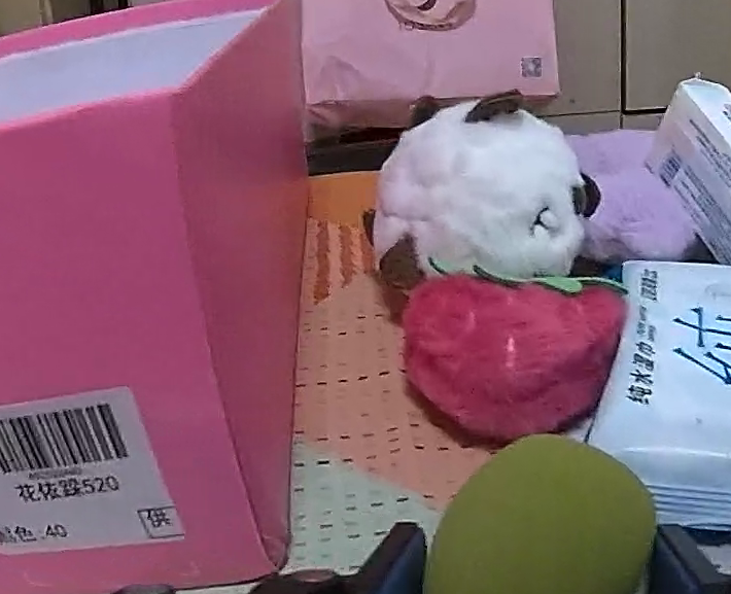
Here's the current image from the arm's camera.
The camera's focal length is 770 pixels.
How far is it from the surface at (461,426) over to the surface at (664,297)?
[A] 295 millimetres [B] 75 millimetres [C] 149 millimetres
[B]
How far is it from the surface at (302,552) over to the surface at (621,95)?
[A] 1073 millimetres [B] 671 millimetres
[A]
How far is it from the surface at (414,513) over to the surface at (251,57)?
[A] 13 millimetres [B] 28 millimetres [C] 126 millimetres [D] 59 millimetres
[C]
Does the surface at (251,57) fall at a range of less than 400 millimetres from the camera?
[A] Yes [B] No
[A]
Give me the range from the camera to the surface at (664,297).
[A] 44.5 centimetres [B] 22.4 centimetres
[B]
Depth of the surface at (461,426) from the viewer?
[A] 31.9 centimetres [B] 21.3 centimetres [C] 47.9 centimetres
[B]
